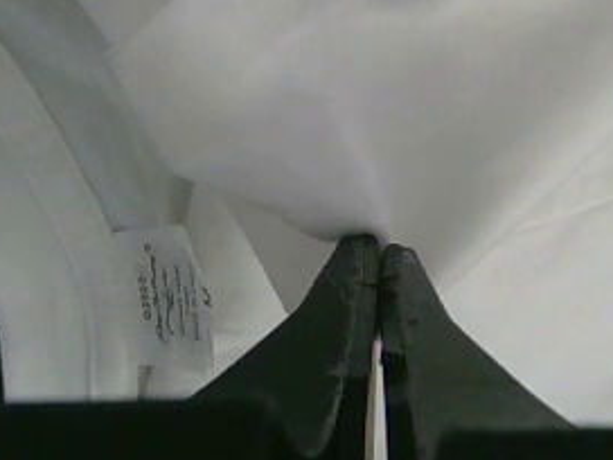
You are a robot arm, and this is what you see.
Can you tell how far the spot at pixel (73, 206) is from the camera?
Around 7.3 inches.
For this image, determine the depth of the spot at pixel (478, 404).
I'd estimate 3.2 inches.
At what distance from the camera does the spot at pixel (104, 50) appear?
6.7 inches.
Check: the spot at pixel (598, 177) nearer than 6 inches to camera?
nope
